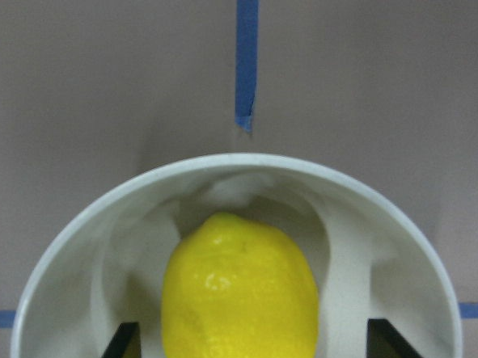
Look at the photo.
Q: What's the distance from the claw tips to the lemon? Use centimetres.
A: 2.5 cm
